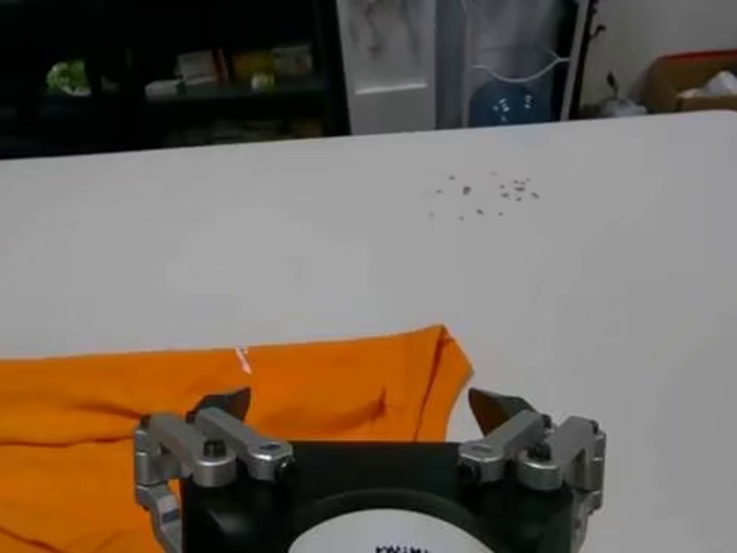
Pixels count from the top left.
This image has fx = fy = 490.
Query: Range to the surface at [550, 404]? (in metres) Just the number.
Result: 0.338
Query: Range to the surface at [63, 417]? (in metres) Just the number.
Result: 0.355
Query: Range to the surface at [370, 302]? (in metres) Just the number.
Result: 0.426
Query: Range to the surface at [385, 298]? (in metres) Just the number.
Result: 0.428
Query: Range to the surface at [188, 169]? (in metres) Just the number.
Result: 0.643
